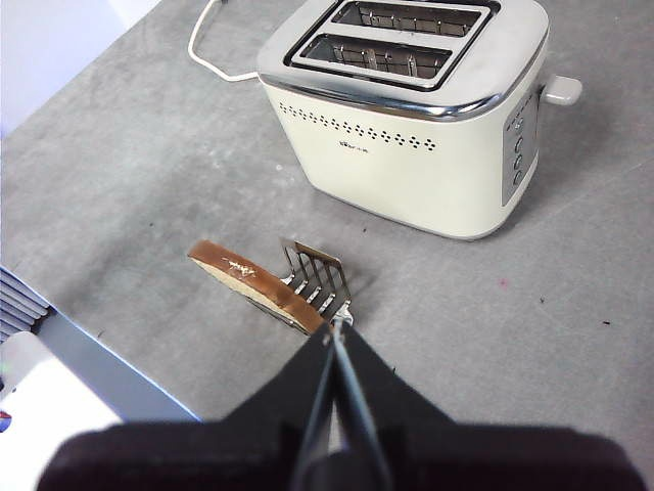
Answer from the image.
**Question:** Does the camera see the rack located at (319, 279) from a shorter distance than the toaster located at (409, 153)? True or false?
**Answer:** false

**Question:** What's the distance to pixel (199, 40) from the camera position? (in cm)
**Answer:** 87.3

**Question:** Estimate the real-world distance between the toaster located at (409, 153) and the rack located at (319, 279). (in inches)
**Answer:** 6.8

